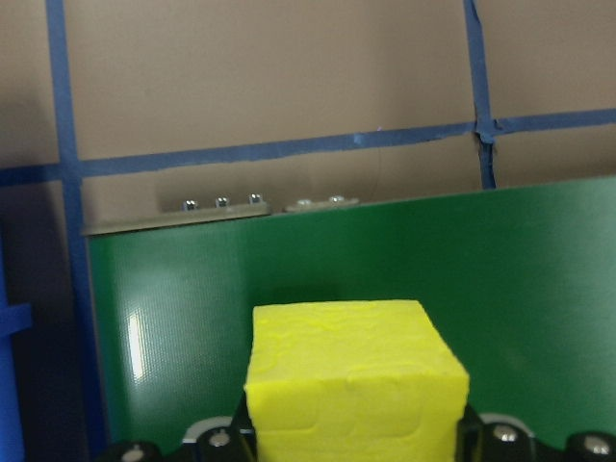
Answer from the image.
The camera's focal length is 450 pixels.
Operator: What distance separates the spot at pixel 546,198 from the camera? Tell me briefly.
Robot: 19.9 cm, roughly.
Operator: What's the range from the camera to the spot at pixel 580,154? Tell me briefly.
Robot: Roughly 26.9 cm.
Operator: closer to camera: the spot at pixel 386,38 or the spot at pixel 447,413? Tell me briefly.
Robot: That would be the spot at pixel 447,413.
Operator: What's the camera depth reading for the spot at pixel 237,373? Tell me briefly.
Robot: It's about 18.7 cm away.
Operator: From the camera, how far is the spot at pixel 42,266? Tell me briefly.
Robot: Approximately 24.9 cm.
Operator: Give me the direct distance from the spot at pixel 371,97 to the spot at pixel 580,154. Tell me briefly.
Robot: It comes to 13.2 cm.
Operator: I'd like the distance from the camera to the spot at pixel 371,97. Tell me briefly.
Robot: Roughly 26.2 cm from the viewpoint.
